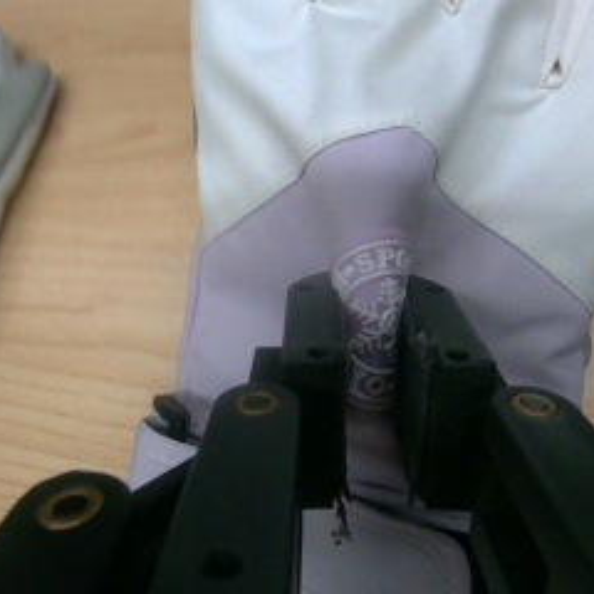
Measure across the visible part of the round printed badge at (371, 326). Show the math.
Actual span ≈ 2.9 cm
Opposite edges: (371, 243), (371, 409)
Span in the image = 409 − 243 = 166 px
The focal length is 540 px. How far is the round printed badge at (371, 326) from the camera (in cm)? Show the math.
Depth = focal length × actual span ÷ span in the image = 540 × 2.9 ÷ 166 = 9.4 cm
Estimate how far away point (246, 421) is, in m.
0.07
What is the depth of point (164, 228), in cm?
23.0
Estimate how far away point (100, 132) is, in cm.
26.0
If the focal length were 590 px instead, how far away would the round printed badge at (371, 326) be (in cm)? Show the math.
Depth = focal length × actual span ÷ span in the image = 590 × 2.9 ÷ 166 = 10.3 cm
